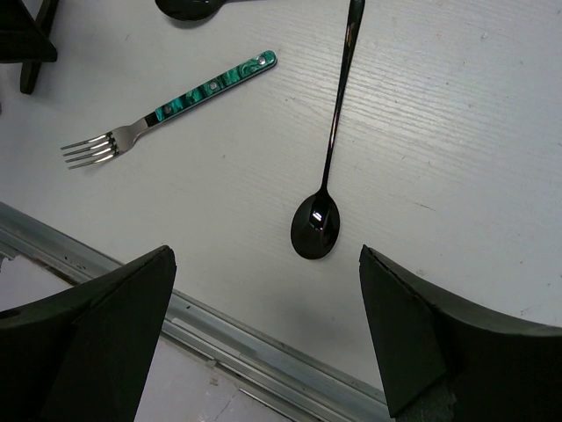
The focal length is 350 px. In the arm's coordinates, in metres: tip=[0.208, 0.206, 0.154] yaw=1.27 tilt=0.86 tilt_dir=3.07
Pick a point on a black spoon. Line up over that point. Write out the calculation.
Black spoon: pixel (314, 228)
Going straight down, the gripper lands at: (311, 229)
Error right in the picture ~ 0.003 m
Error up in the picture ~ 0.001 m
Picture right, in the arm's axes = (cos(yaw), sin(yaw)) = (cos(1.27), sin(1.27)) = (0.296, 0.955)
Picture up, in the arm's axes = (-sin(yaw), cos(yaw)) = (-0.955, 0.296)
Move = error right * picture right + error up * picture up = 0.003 * (0.296, 0.955) + 0.001 * (-0.955, 0.296) = (0.000, 0.003) m
Goal = tip + move = (0.208, 0.206) + (0.000, 0.003) = (0.208, 0.209) m
Length of the move = sqrt(0.000**2 + 0.003**2) = 0.003 m
Lined up before the move (within 0.02 m)? 0.003 < 0.02, so yes
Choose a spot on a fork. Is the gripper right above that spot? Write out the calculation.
Fork: pixel (106, 147)
Going straight down, the gripper lands at: (311, 229)
Error right in the picture ~ -0.201 m
Error up in the picture ~ 0.070 m
Picture right, in the arm's axes = (cos(yaw), sin(yaw)) = (cos(1.27), sin(1.27)) = (0.296, 0.955)
Picture up, in the arm's axes = (-sin(yaw), cos(yaw)) = (-0.955, 0.296)
Move = error right * picture right + error up * picture up = -0.201 * (0.296, 0.955) + 0.070 * (-0.955, 0.296) = (-0.126, -0.171) m
Goal = tip + move = (0.208, 0.206) + (-0.126, -0.171) = (0.082, 0.035) m
Length of the move = sqrt((-0.126)**2 + (-0.171)**2) = 0.212 m
Lined up (within 0.02 m)? 0.212 >= 0.02, so no
